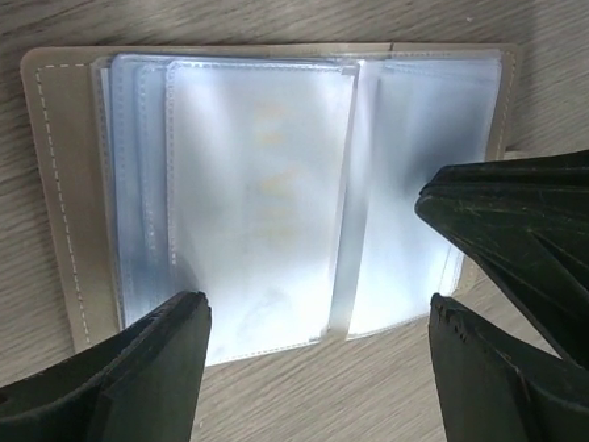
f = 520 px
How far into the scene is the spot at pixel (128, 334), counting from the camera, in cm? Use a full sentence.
Relative to the camera, the spot at pixel (128, 334) sits at a depth of 10.8 centimeters.

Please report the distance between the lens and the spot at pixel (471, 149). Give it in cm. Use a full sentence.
The distance between the lens and the spot at pixel (471, 149) is 19.1 centimeters.

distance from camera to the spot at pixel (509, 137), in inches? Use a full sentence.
The estimated depth of the spot at pixel (509, 137) from the camera is 7.9 inches.

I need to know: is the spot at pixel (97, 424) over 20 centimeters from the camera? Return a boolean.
False

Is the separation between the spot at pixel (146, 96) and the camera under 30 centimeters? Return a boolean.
True

